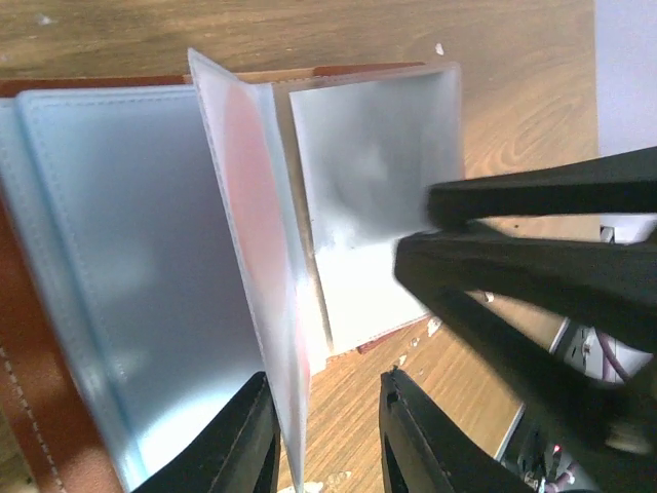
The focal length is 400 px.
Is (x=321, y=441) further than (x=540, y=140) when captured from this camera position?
No

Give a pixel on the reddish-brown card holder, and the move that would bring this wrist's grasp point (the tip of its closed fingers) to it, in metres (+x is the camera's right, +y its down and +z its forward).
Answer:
(31, 390), offset (-0.062, -0.005, -0.013)

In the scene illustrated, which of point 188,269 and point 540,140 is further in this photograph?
point 540,140

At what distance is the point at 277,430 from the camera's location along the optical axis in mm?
88

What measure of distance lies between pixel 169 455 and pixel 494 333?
0.087m

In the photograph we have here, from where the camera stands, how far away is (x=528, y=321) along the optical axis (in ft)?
1.061

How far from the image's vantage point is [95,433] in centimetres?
9.1

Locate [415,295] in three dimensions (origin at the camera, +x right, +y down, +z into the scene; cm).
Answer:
(2.4, 1.2, 11.0)

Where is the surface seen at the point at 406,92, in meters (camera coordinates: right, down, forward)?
(0.027, -0.053, 0.135)

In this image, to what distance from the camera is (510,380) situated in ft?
0.328

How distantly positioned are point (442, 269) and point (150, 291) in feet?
0.228

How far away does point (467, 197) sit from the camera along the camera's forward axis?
0.112m

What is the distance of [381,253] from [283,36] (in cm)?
7.9

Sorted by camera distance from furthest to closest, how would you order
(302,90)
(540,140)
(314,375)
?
(540,140) → (314,375) → (302,90)

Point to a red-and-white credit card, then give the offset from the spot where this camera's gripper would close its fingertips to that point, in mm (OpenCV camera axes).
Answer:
(262, 226), offset (-17, -40, 4)

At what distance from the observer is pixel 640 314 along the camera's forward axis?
6.7 centimetres

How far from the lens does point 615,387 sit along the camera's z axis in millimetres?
97

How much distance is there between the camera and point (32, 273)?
3.12 inches
